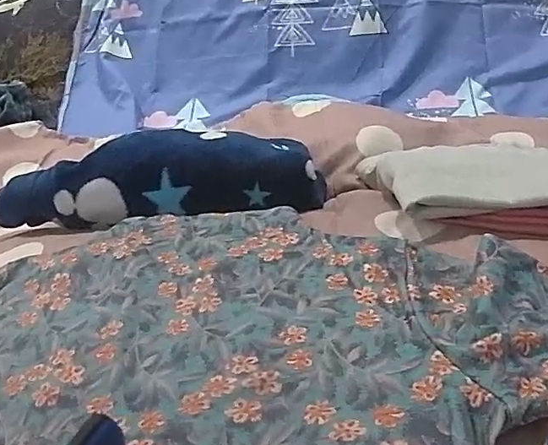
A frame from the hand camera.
Question: Which is nearest the camera out of pixel (358, 165) and pixel (301, 250)?
Answer: pixel (301, 250)

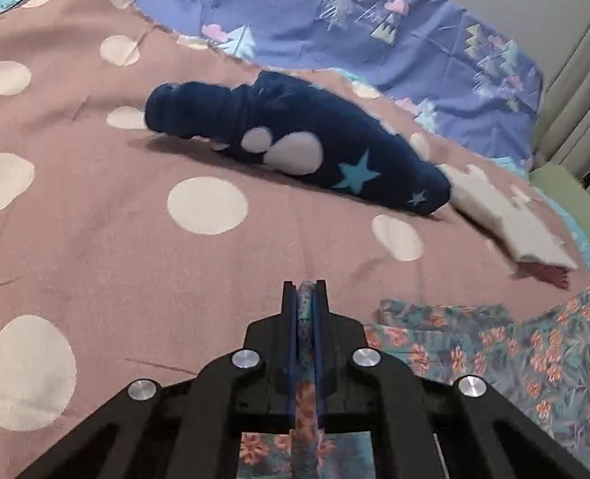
Question: Which is nearest the camera out of the pink dotted bedspread at (89, 199) and pixel (569, 235)?
Answer: pink dotted bedspread at (89, 199)

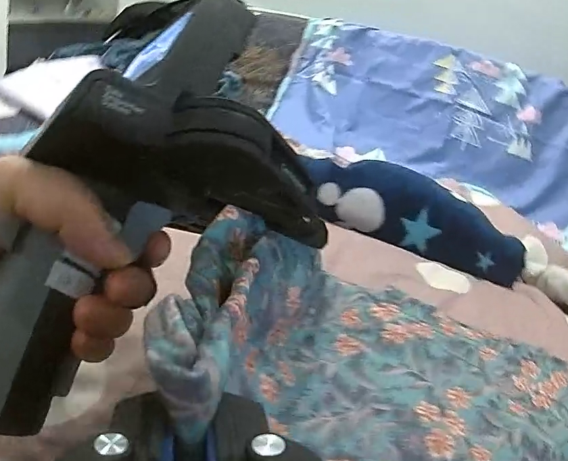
Question: Which is nearest the camera out of pixel (61, 179) and the dark blue star-printed garment at (408, 221)?
Answer: pixel (61, 179)

